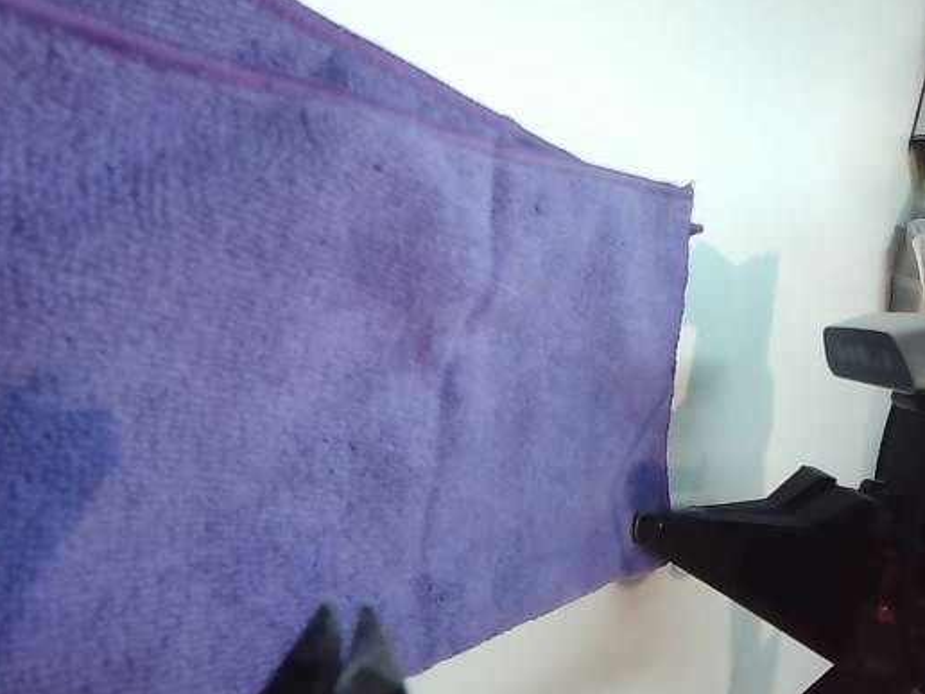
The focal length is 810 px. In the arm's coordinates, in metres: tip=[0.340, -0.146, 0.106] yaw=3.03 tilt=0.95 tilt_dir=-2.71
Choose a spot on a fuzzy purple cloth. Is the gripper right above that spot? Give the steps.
Fuzzy purple cloth: pixel (223, 345)
Going straight down, the gripper lands at: (95, 524)
Offset right in the picture ≈ 0.024 m
Offset up in the picture ≈ 0.028 m
Picture right, in the arm's axes = (cos(yaw), sin(yaw)) = (cos(3.03), sin(3.03)) = (-0.994, 0.111)
Picture up, in the arm's axes = (-sin(yaw), cos(yaw)) = (-0.111, -0.994)
Move = offset right × picture right + offset up × picture up = 0.024 × (-0.994, 0.111) + 0.028 × (-0.111, -0.994) = (-0.027, -0.025) m
New position = tip + move = (0.340, -0.146) + (-0.027, -0.025) = (0.313, -0.171) m
Length of the move = √((-0.027)² + (-0.025)²) = 0.037 m
Lined up (within 0.02 m)? 0.037 ≥ 0.02, so no
